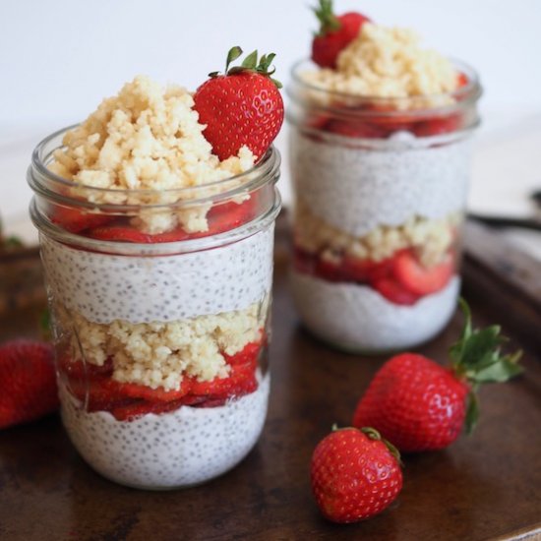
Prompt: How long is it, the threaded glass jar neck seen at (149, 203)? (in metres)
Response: 0.078 metres

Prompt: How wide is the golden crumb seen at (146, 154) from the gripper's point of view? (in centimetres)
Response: 5.8 centimetres

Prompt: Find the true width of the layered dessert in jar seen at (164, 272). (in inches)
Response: 2.9 inches

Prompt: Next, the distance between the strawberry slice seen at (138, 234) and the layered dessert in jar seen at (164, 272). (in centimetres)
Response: 1.6 centimetres

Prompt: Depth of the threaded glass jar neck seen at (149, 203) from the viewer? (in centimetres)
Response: 39.2 centimetres

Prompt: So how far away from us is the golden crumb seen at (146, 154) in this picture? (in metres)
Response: 0.395 metres

